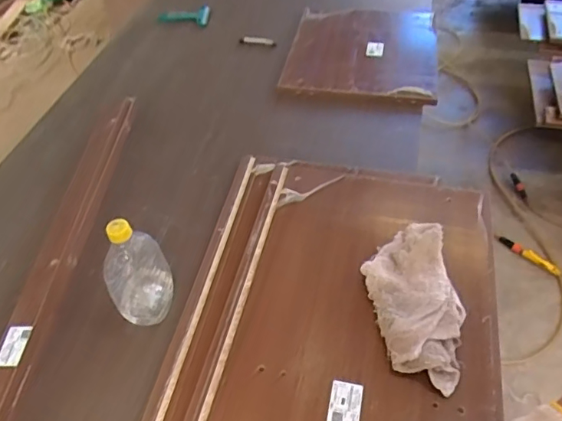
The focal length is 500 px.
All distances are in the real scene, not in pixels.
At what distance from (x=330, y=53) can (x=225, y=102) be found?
26.9cm

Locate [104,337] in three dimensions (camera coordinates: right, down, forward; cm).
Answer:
(-26.1, 18.8, 73.8)

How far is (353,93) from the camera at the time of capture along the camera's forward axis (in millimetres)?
1097

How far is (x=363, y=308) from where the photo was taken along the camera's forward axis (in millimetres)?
749

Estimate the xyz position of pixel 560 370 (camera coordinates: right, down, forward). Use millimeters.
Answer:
(742, 425, 1327)

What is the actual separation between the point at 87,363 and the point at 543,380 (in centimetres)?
116.6

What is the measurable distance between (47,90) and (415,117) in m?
1.659

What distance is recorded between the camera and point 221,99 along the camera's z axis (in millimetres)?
1184

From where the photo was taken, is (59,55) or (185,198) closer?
(185,198)

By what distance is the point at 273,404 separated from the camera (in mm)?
648

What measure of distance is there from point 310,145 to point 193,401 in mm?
635

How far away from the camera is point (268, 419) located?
63.4cm

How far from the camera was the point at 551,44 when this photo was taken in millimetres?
1794

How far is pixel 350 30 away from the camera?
1.244 metres

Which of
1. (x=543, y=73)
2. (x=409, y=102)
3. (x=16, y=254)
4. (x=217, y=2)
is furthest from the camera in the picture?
(x=543, y=73)

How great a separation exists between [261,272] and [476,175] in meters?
1.328

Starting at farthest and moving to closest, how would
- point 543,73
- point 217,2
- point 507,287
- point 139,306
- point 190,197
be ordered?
point 543,73
point 507,287
point 217,2
point 190,197
point 139,306

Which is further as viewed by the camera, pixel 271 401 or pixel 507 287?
pixel 507 287

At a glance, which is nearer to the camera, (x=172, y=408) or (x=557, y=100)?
(x=172, y=408)

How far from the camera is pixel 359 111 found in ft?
3.520

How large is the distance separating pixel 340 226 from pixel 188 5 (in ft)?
3.024

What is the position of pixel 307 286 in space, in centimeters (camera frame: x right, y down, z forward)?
(4.2, 12.0, 78.6)

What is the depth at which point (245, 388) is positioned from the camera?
2.182 feet
